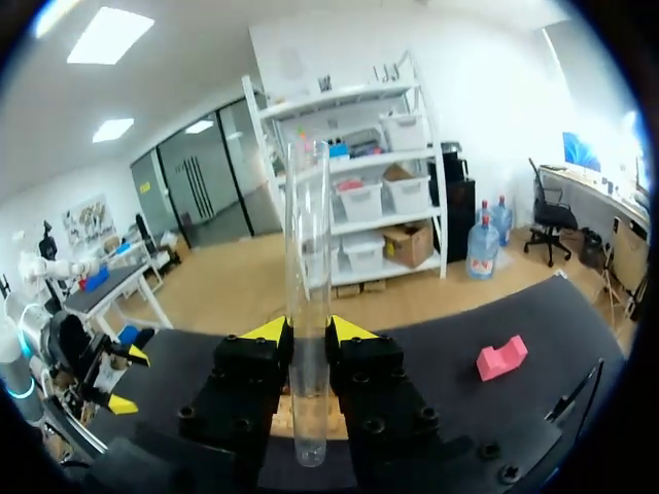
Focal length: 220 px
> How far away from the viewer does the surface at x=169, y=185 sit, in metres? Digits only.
3.51
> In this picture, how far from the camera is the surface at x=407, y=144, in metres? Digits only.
1.18
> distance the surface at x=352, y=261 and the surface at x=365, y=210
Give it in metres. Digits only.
0.40
